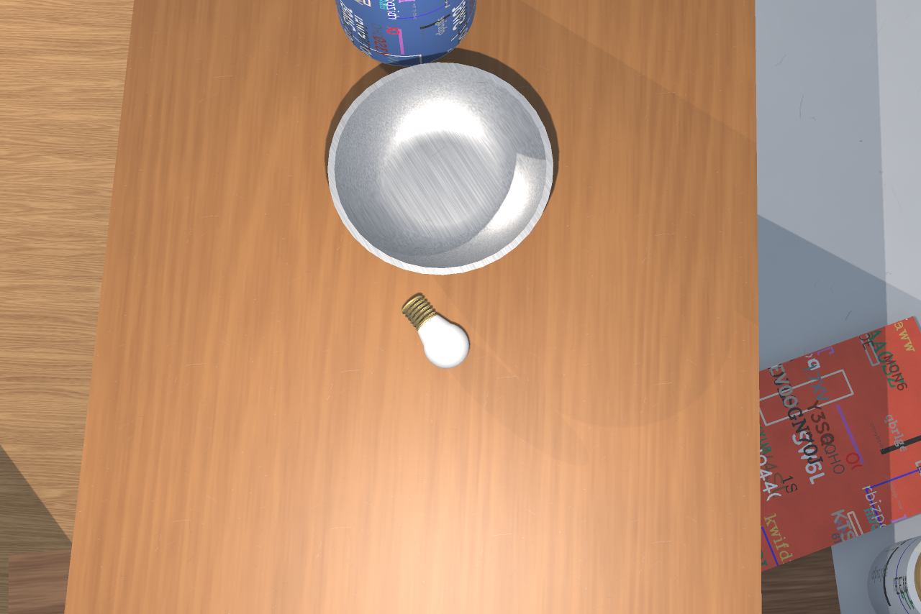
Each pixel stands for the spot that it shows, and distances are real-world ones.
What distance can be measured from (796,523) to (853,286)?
188 millimetres

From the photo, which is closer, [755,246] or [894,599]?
[755,246]

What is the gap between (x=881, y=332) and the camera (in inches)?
39.84

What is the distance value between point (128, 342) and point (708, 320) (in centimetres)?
26.1

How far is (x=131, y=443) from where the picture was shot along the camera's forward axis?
23.75 inches

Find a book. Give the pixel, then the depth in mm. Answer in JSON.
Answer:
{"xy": [840, 442], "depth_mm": 992}

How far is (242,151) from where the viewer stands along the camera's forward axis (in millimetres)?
637

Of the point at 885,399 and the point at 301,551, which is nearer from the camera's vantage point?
the point at 301,551

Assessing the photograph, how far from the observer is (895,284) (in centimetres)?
103.3

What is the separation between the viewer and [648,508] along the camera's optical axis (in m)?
0.59

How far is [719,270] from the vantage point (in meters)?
0.62

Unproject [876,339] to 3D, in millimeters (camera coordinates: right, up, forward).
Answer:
(307, -24, 1011)

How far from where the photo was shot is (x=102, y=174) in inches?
68.48

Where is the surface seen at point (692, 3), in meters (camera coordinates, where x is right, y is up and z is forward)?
(0.111, 0.145, 0.654)

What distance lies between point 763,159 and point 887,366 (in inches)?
7.26

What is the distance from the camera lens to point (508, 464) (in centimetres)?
59.9

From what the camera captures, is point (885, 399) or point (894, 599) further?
point (885, 399)

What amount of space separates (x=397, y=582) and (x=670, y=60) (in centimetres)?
27.3
